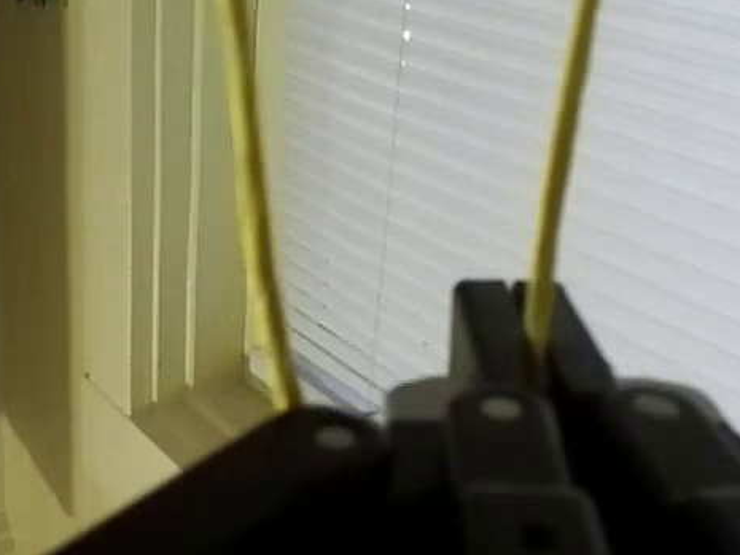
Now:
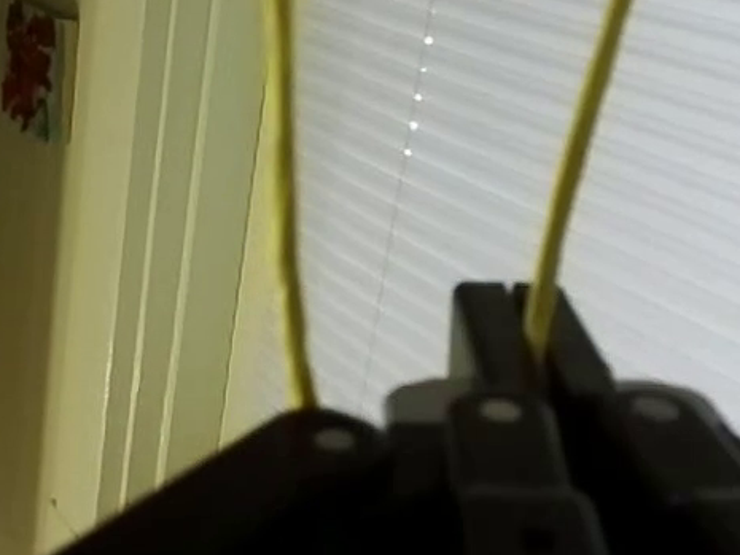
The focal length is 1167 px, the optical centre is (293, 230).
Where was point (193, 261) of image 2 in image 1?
[203, 107]
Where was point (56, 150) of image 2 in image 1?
[54, 14]
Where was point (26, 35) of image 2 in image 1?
out of view
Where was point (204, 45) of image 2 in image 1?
out of view
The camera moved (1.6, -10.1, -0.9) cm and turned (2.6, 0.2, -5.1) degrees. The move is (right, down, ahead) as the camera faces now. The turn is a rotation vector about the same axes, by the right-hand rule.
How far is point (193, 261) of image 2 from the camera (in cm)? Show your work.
Match in image 1: (203, 107)
Lens distortion: small
With the camera's turn undone = (203, 107) rotated by (-2.6, -0.2, 5.1) degrees = (208, 153)
Shift in y = 153 - 261 = -108 px
Pixels from centre = 153 - 230 = -77 px
Depth = (focal length * move down - pixels from centre * move ahead) / shift = (1167 * (-10.1) - (-77) * (-0.9)) / (-108) = (-11786.7 - 69.3) / (-108) = -11856 / (-108) = 109.8 cm
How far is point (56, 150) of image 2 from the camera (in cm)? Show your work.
Match in image 1: (54, 14)
Lens distortion: small
With the camera's turn undone = (54, 14) rotated by (-2.6, -0.2, 5.1) degrees = (69, 48)
Shift in y = 48 - 150 = -102 px
Pixels from centre = 48 - 230 = -182 px
Depth = (focal length * move down - pixels from centre * move ahead) / shift = (1167 * (-10.1) - (-182) * (-0.9)) / (-102) = (-11786.7 - 163.8) / (-102) = -11950.5 / (-102) = 117.2 cm
